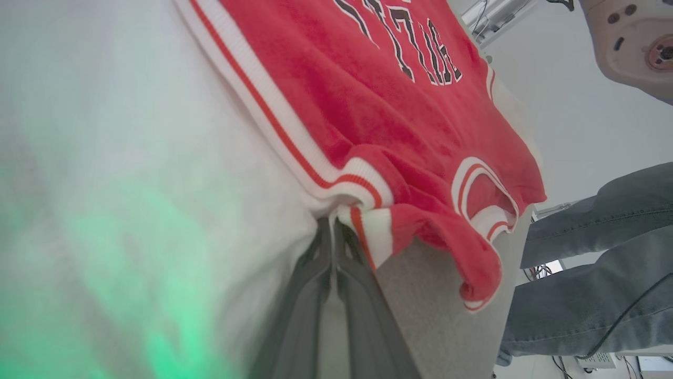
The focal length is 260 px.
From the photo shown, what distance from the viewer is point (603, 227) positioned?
0.681 m
